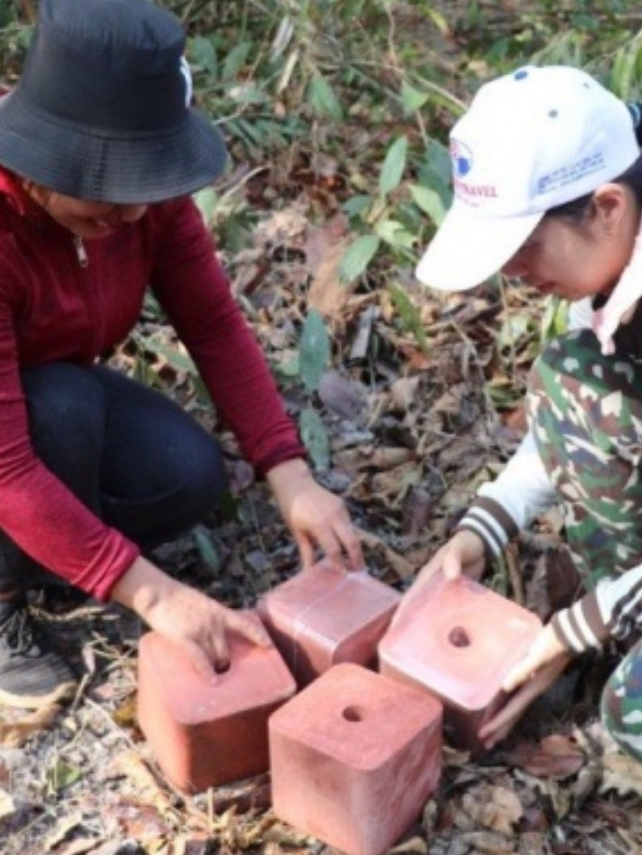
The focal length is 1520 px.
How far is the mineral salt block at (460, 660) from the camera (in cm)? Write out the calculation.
Endpoints: (522, 605), (452, 741)
Physical size ≈ 23.7 cm
Size in the image = √((522 - 452)² + (741 - 605)²) = 153 px
Depth = focal length · physical size / size in the image = 1520 · 23.7 / 153 = 235.5 cm
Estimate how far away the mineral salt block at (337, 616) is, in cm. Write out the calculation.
Endpoints: (280, 655), (395, 589)
Physical size ≈ 20.7 cm
Size in the image = √((395 - 280)² + (655 - 589)²) = 133 px
Depth = focal length · physical size / size in the image = 1520 · 20.7 / 133 = 236.6 cm
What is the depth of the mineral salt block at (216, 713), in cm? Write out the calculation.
Endpoints: (136, 688), (297, 688)
Physical size ≈ 24.0 cm
Size in the image = 297 - 136 = 161 px
Depth = focal length · physical size / size in the image = 1520 · 24.0 / 161 = 226.6 cm
